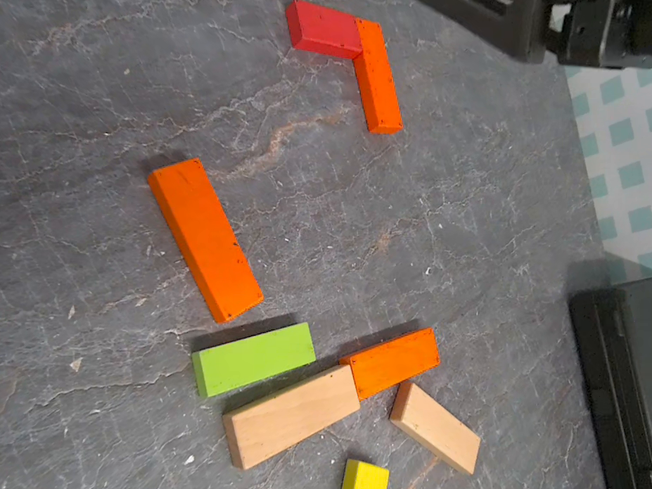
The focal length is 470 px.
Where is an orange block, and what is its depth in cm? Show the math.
Pixel: (191, 207)
Endpoints: (180, 251), (231, 227)
Apparent span = √((231 − 180)² + (251 − 227)²) = 56 px
True span ≈ 3.1 cm
Distance from the camera = focal length × true span ÷ apparent span = 470 × 3.1 ÷ 56 = 26.0 cm
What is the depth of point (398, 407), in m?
0.351
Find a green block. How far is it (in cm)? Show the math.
Pixel: (238, 363)
Endpoints: (195, 376), (312, 343)
Apparent span = √((312 − 195)² + (376 − 343)²) = 122 px
True span ≈ 7.7 cm
Distance from the camera = focal length × true span ÷ apparent span = 470 × 7.7 ÷ 122 = 29.7 cm
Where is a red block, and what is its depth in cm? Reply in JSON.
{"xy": [323, 29], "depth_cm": 36.4}
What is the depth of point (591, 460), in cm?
52.7
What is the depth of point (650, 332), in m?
0.543
